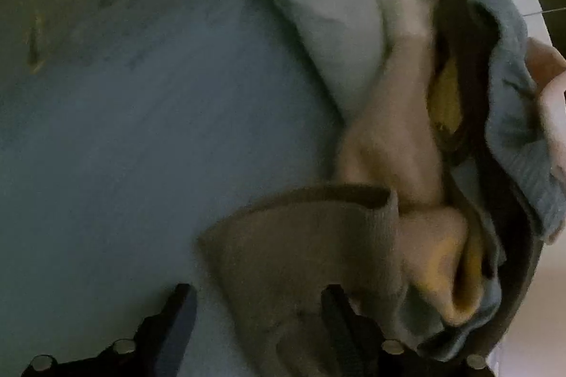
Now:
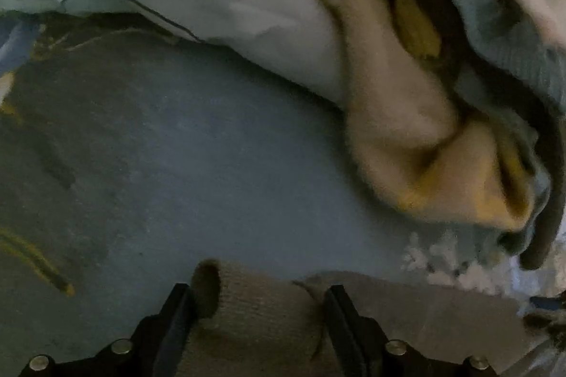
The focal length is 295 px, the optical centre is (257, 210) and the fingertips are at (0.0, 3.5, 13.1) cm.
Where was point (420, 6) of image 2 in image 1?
[459, 85]
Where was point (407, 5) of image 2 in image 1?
[449, 79]
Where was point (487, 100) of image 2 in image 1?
[475, 197]
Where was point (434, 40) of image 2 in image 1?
[456, 118]
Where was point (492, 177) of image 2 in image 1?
[450, 260]
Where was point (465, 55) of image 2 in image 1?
[474, 152]
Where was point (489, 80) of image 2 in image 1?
[483, 183]
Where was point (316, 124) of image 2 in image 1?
[318, 115]
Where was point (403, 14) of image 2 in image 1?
[441, 85]
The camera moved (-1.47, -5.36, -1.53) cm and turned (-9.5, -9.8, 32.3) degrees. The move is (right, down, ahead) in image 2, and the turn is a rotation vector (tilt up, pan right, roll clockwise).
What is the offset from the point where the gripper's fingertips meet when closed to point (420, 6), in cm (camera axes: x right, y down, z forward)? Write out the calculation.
Match in image 1: (459, 85)
Lens distortion: too large to triangulate
Estimated depth ~ 13.7 cm
Right of the camera ~ 10.8 cm
Down from the camera ~ -13.6 cm
From the fingertips = (right, down, depth) - fingertips = (10.8, -13.6, 13.7) - (0.0, 3.5, 13.1) = (10.8, -17.1, 0.6) cm
Between the fingers? no
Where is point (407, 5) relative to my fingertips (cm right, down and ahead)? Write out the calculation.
Match in image 1: (449, 79)
Lens distortion: too large to triangulate
Estimated depth ~ 14.2 cm
Right of the camera ~ 10.1 cm
Down from the camera ~ -13.7 cm
From the fingertips = (right, down, depth) - fingertips = (10.1, -13.7, 14.2) - (0.0, 3.5, 13.1) = (10.1, -17.2, 1.1) cm
Between the fingers? no
